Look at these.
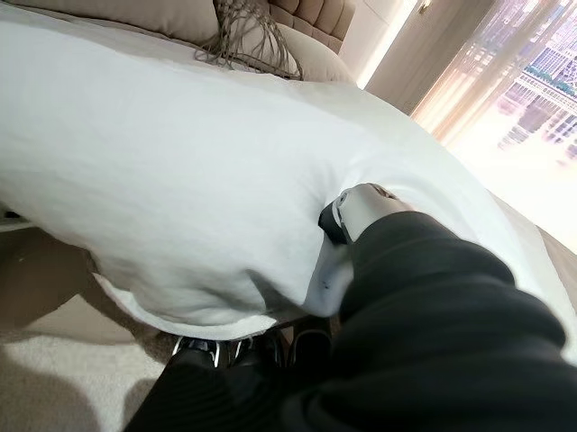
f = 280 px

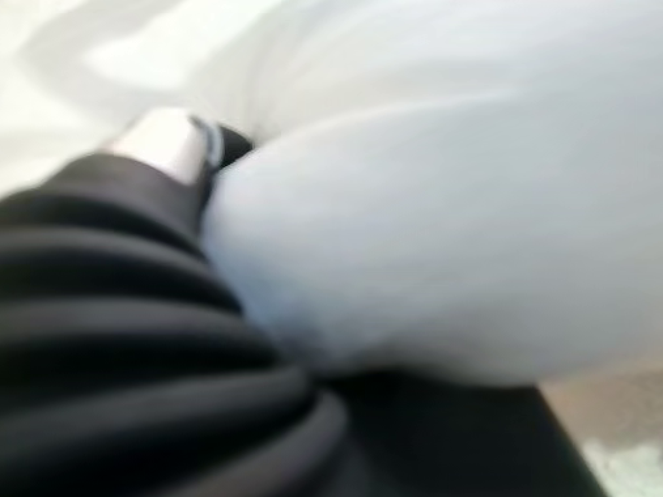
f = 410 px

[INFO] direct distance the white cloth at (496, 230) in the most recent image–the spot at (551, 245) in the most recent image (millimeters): 11
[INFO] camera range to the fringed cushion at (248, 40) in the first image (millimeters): 906
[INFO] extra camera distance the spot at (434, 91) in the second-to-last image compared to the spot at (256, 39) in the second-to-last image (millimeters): 1272
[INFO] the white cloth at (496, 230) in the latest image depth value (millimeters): 84
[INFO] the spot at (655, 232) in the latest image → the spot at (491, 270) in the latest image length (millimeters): 33
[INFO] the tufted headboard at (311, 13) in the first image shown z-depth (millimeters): 1384
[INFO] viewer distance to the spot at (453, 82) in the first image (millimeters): 2097
